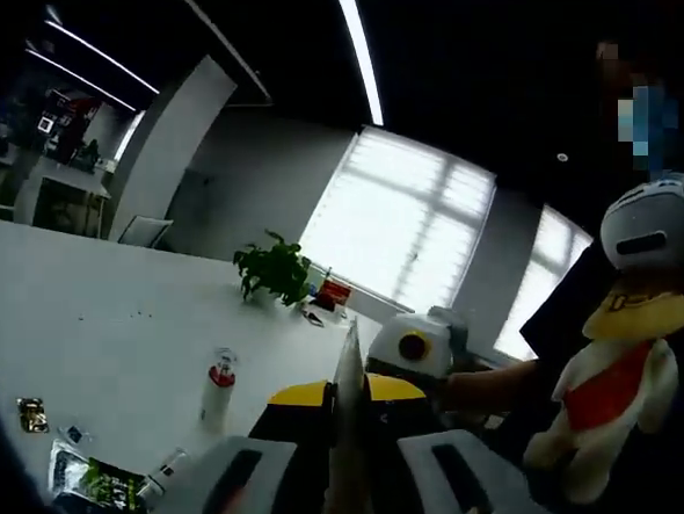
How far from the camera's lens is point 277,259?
105.6cm

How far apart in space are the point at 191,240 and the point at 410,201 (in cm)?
295.8

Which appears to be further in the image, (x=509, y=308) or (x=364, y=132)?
(x=364, y=132)

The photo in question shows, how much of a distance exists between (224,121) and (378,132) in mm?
2561

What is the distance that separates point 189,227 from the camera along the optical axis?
3.071 m

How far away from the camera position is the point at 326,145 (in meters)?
2.830

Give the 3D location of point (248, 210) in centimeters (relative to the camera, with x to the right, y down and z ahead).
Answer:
(-117.5, -58.8, 289.9)

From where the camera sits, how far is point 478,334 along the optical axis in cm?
216.0

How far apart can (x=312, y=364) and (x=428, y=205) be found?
221.7 centimetres

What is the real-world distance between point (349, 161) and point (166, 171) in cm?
223.4

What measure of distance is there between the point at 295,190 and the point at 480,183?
7.143ft

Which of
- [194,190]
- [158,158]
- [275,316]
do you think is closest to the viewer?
[275,316]

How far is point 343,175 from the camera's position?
9.089ft

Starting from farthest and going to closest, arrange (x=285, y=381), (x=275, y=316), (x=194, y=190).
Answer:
(x=194, y=190) > (x=275, y=316) > (x=285, y=381)

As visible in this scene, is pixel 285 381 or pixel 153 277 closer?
pixel 285 381

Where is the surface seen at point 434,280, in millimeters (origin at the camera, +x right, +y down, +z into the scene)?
(959, 238, 2421)

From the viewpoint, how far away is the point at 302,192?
2799 millimetres

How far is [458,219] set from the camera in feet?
7.933

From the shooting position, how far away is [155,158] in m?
1.992

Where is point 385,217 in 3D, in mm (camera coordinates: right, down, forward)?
(469, -428, 2606)

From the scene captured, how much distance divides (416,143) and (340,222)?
4.361ft

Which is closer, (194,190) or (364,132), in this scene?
(364,132)

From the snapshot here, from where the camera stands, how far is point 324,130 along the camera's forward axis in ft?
9.414
